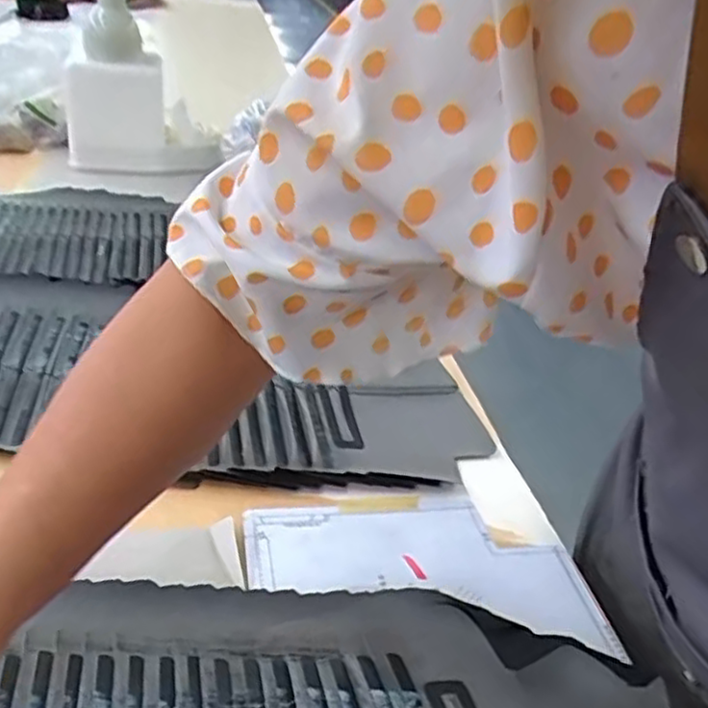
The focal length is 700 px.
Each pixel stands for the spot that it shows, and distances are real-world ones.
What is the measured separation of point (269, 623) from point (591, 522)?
0.932 ft

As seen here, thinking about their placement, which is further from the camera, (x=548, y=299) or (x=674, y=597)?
(x=674, y=597)

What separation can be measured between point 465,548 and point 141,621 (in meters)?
0.248

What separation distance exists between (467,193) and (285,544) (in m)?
0.326

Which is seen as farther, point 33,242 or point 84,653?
point 33,242

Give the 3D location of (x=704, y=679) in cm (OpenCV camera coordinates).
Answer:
(20.7, 19.3, 41.3)

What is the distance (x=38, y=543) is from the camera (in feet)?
0.911

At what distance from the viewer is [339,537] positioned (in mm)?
528

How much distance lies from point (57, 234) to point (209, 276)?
66.2cm

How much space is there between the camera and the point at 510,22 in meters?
0.227

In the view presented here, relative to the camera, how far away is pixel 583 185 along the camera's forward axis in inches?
11.23

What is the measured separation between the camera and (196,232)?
0.343 m

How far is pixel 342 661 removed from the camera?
0.424 m

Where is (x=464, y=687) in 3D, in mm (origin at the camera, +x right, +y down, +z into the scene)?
(69, 206, 419)

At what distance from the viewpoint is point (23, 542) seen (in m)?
0.272

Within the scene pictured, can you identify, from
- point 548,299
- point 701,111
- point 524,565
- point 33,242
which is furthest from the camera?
point 33,242

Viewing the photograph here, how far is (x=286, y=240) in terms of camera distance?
319 mm

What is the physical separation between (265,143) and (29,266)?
627mm

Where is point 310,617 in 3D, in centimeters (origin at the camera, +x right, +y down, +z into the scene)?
(-2.9, 17.4, 44.6)

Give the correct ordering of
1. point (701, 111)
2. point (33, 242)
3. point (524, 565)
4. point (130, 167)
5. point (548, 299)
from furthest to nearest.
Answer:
point (130, 167), point (33, 242), point (524, 565), point (548, 299), point (701, 111)

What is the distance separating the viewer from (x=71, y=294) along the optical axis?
760mm

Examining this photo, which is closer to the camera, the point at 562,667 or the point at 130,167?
the point at 562,667

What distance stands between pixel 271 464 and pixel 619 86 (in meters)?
0.408
